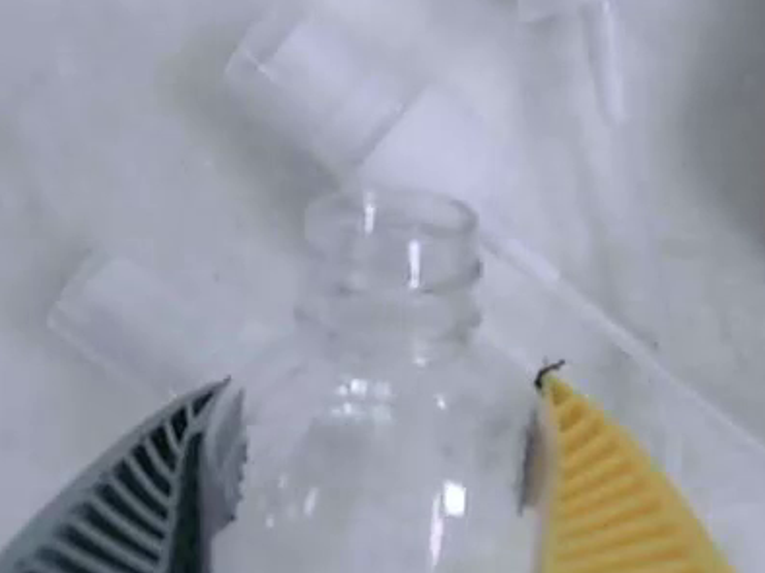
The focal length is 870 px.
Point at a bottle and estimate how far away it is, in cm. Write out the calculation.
Location: (371, 560)
Endpoints: (204, 460), (536, 468)
Size in pixels = √((536 − 204)² + (468 − 460)²) = 332 px
Physical size ≈ 5.0 cm
Distance from the camera = focal length × physical size / size in pixels = 870 × 5.0 / 332 = 13.1 cm
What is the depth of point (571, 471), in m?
0.128
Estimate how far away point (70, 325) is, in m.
0.146
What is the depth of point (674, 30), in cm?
14.0
